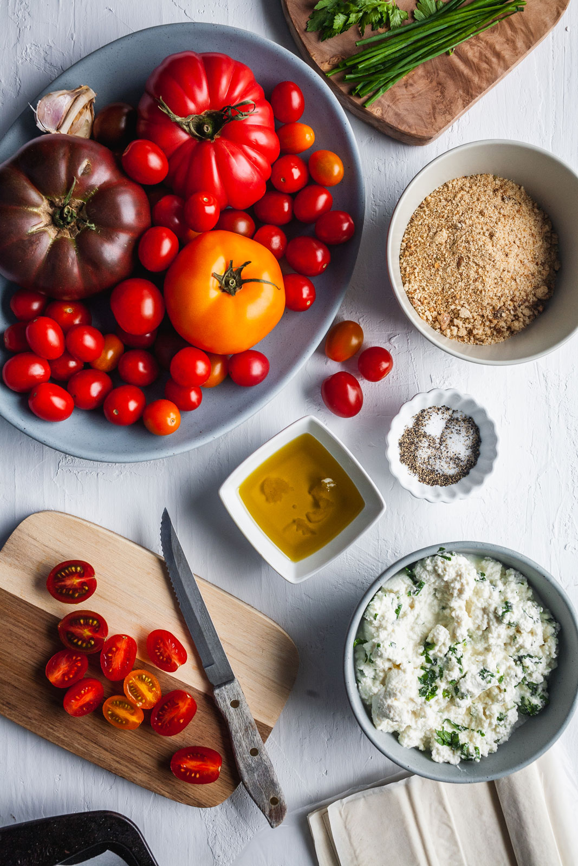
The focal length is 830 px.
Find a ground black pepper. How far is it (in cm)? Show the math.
Position in the image: (440, 446)
Edge pixels: (410, 471), (472, 418)
Apparent size = √((472 - 410)² + (471 - 418)²) = 82 px
Real size ≈ 5.5 cm
Distance = focal length · real size / apparent size = 830 · 5.5 / 82 = 55.7 cm
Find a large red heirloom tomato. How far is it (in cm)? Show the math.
Position in the image: (209, 128)
Edge pixels: (170, 56), (253, 203)
Apparent size = √((253 - 170)² + (203 - 56)²) = 169 px
Real size ≈ 10.4 cm
Distance = focal length · real size / apparent size = 830 · 10.4 / 169 = 51.1 cm
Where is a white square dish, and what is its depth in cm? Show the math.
Position in the image: (335, 543)
Edge pixels: (255, 548), (350, 451)
Apparent size = √((350 - 255)² + (548 - 451)²) = 136 px
Real size ≈ 8.9 cm
Distance = focal length · real size / apparent size = 830 · 8.9 / 136 = 54.3 cm
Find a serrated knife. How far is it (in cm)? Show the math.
Position in the image: (222, 682)
Edge pixels: (163, 513), (277, 825)
Apparent size = √((277 - 163)² + (825 - 513)²) = 332 px
Real size ≈ 21.7 cm
Distance = focal length · real size / apparent size = 830 · 21.7 / 332 = 54.2 cm
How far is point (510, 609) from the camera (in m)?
0.514
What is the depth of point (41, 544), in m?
0.550
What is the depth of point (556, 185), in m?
0.531
